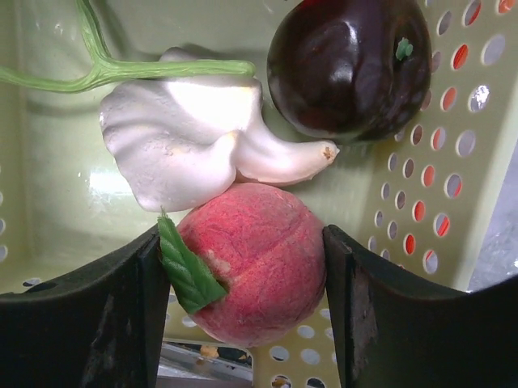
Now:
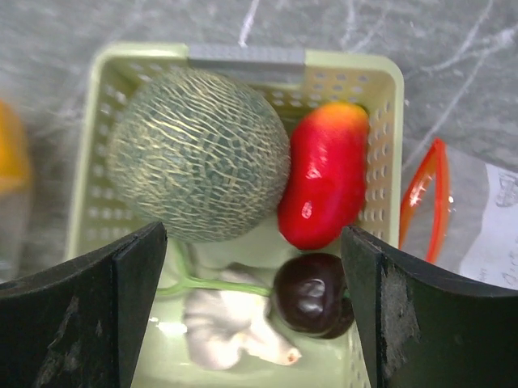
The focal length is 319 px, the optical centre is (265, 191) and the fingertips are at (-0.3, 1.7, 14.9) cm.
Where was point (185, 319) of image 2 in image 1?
[113, 133]
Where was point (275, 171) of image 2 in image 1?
out of view
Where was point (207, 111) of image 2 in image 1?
out of view
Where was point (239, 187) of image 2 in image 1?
out of view
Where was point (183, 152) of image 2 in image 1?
out of view
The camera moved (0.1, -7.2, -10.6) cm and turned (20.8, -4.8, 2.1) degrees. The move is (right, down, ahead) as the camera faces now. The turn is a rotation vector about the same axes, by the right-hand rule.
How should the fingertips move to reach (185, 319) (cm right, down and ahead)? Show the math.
Same point in image 1: (113, 133)
Lens distortion: small
Corrected for the turn = (113, 133) rotated by (-20.8, 4.8, -2.1) degrees = (144, 255)
Parallax in y = 255 - 319 = -64 px
Pixels from centre = 255 - 191 = 64 px
Depth = (focal length * move down - pixels from centre * move ahead) / parallax = (319 * (-7.2) - 64 * (-10.6)) / (-64) = (-2296.8 - (-678.4)) / (-64) = -1618.4 / (-64) = 25.3 cm
Right of the camera = (x - centre x) * depth / focal length = (185 - 265) * 25.3 / 319 = -6.3 cm
Down from the camera = (y - centre y) * depth / focal length = (319 - 191) * 25.3 / 319 = 10.2 cm
Offset = (right, down, depth) - fingertips = (-6.3, 10.2, 25.3) - (-0.3, 1.7, 14.9) = (-6.0, 8.5, 10.4) cm
Between the fingers? no
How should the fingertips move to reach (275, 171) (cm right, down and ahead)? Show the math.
Same point in image 1: out of view, so can't triangulate
Depth by eye ~ 20.2 cm
Right of the camera = (x - centre x) * depth / focal length = (275 - 265) * 20.2 / 319 = 0.6 cm
Down from the camera = (y - centre y) * depth / focal length = (171 - 191) * 20.2 / 319 = -1.3 cm
Offset = (right, down, depth) - fingertips = (0.6, -1.3, 20.2) - (-0.3, 1.7, 14.9) = (0.9, -3.0, 5.3) cm
Between the fingers? no
